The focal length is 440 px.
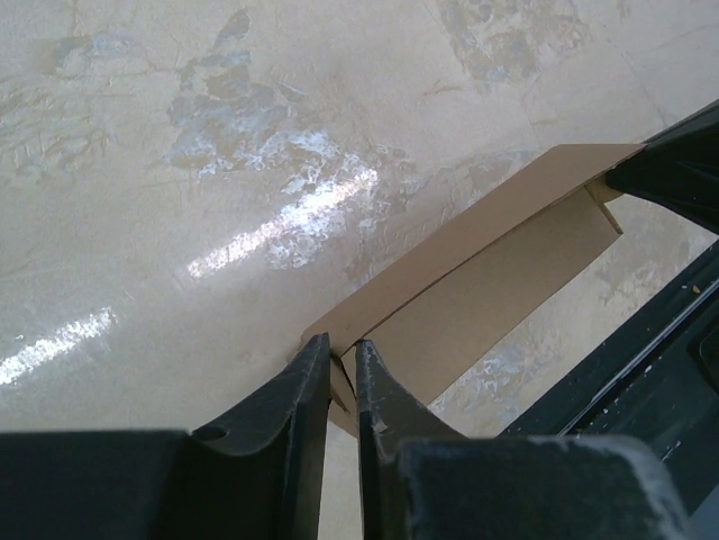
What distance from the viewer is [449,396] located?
30.0cm

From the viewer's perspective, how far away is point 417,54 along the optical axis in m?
0.32

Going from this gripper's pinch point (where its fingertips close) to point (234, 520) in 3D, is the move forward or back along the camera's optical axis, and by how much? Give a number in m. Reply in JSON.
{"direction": "back", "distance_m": 0.095}

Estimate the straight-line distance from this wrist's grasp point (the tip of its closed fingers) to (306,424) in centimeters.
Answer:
6.0

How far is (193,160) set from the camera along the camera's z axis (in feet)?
0.87

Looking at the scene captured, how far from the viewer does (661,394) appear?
354 millimetres

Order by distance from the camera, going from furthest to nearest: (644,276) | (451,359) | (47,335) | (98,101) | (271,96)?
1. (644,276)
2. (271,96)
3. (98,101)
4. (47,335)
5. (451,359)

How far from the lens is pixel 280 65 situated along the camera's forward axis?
29.0 cm

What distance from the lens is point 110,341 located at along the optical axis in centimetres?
24.0

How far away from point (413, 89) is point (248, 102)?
120mm

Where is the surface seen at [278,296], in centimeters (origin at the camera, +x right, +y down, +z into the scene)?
(-5.5, 1.4, 27.2)

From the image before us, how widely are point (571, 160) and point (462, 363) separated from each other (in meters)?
0.12

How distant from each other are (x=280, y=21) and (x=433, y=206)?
16.3cm

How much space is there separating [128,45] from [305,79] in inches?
4.23

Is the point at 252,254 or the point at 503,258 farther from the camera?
the point at 252,254

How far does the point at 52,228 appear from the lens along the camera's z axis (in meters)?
0.24

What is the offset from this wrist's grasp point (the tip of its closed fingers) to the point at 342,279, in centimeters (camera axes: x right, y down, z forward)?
(-0.8, -2.1, 13.8)

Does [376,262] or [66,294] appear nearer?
[66,294]

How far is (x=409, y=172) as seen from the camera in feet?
1.02

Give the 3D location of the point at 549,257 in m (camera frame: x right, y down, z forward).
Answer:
(0.094, -0.009, 0.225)

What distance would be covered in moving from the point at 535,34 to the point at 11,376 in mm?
434

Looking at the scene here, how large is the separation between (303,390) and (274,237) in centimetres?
19.1

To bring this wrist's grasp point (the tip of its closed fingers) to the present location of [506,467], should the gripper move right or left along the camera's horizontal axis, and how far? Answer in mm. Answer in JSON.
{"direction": "right", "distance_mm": 18}

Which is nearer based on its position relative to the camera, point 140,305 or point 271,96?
point 140,305

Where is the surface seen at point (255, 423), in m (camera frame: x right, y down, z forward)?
(-0.020, 0.027, 0.078)

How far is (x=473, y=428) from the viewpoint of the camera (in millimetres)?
303

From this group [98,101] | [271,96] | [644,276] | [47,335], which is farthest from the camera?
[644,276]
